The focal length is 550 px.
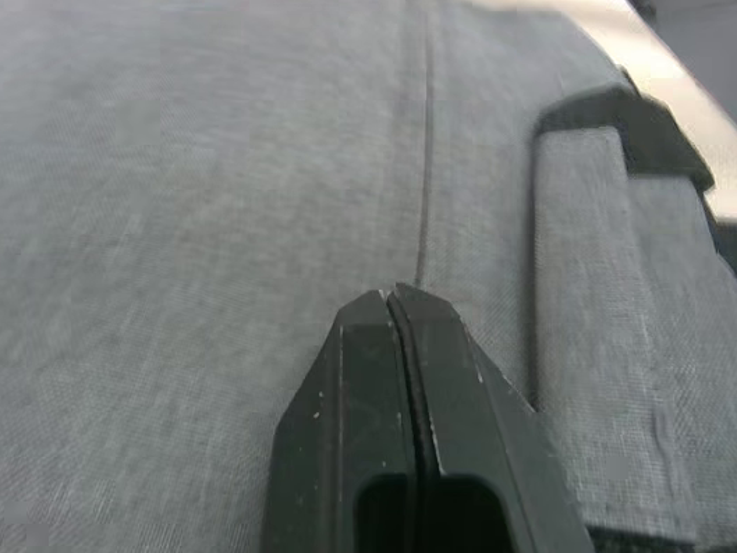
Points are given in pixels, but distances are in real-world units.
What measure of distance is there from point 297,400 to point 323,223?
0.047 metres

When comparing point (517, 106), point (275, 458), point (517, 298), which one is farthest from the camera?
point (517, 106)

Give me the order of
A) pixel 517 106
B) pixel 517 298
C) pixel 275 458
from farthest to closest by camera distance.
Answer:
1. pixel 517 106
2. pixel 517 298
3. pixel 275 458

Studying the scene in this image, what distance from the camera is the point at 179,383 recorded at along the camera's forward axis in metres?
0.084

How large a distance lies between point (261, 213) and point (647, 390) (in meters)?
0.073

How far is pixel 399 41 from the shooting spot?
16.3cm

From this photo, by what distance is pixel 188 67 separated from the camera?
0.478 feet

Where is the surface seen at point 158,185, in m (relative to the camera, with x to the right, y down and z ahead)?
(-0.044, -0.019, 0.111)

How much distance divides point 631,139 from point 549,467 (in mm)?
98

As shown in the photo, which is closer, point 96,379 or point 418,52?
point 96,379

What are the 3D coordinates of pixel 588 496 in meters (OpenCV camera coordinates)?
(0.028, 0.028, 0.072)

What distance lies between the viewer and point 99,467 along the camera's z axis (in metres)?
0.076

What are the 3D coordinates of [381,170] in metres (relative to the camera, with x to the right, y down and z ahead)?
(0.003, -0.023, 0.120)

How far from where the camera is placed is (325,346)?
0.242 feet

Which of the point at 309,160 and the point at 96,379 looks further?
the point at 309,160

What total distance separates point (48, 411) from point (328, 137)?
0.078 meters

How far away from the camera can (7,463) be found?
0.247ft

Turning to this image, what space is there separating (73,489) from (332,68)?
0.383 ft

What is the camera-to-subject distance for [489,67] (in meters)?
0.159

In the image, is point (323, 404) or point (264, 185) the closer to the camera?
point (323, 404)

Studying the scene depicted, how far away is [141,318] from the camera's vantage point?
0.091 meters

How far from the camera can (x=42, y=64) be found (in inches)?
5.60
